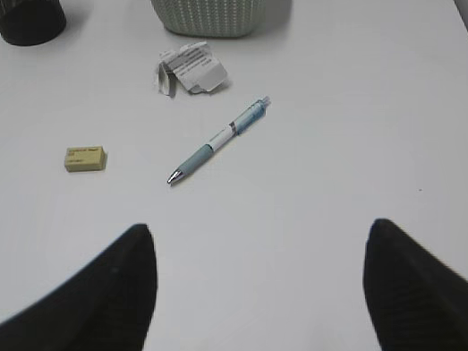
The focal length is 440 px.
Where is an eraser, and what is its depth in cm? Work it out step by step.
Location: (80, 158)
Edge pixels: (84, 147), (85, 170)
Apparent size = sqrt((85 - 84)**2 + (170 - 147)**2) = 23 px
Real size ~ 2.2 cm
Distance from the camera = focal length * real size / apparent size = 440 * 2.2 / 23 = 42.1 cm
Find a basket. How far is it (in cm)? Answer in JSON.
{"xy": [199, 0], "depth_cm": 48.4}
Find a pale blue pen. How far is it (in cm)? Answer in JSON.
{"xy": [257, 110], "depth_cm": 45.3}
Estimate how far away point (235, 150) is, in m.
0.428
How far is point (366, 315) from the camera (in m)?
0.333
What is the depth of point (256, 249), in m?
0.365
